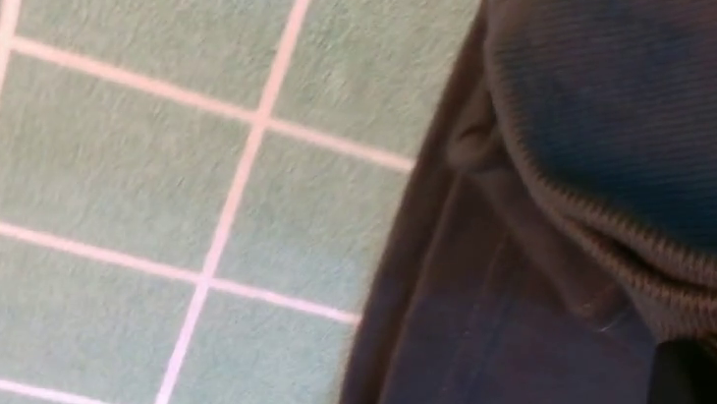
* **excess range of the surface at 193,357 relative to the surface at 579,138 (millimeters):** 67
* **excess range of the surface at 158,112 relative to the surface at 691,28 (millimeters):** 43
* **excess range of the surface at 236,317 relative to the surface at 630,129 (millimeters):** 64
* **the surface at 77,144 camera depth (millimeters):** 173
